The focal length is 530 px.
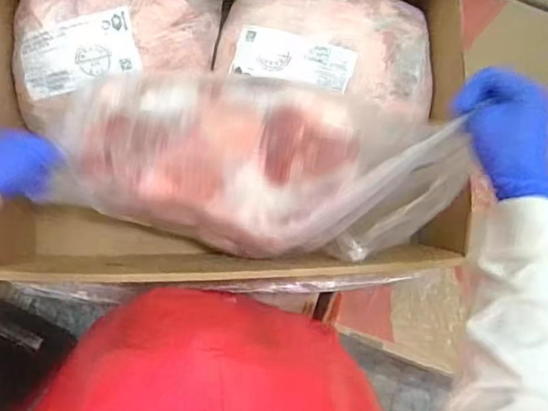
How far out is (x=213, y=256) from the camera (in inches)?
29.27

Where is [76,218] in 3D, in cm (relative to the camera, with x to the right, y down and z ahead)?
(-29.5, 1.9, 76.6)

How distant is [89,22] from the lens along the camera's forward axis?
64.7 centimetres

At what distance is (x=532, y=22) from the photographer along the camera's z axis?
88.7 centimetres

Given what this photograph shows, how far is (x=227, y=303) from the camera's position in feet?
1.939

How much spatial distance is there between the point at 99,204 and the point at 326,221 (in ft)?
0.867

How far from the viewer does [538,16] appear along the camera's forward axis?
35.00 inches

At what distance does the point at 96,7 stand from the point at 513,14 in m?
0.662

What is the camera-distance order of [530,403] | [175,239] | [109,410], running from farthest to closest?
[175,239], [530,403], [109,410]

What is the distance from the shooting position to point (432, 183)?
562 mm

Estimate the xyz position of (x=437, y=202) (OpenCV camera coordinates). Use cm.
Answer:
(17.1, -0.3, 56.7)

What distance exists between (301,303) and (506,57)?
50.3cm

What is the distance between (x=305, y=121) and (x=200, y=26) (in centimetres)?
23.8

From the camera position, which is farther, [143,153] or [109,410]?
[143,153]

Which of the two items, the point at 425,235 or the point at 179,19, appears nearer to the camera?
the point at 179,19

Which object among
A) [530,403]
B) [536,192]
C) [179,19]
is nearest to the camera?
[530,403]

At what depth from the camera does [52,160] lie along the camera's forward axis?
553 millimetres

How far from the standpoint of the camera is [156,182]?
0.584 meters

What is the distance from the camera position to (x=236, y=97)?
1.802ft

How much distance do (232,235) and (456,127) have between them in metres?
0.272

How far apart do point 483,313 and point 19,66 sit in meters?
0.629

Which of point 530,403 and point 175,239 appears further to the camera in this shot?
point 175,239

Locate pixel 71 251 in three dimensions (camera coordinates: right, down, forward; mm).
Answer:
(-300, 68, 760)
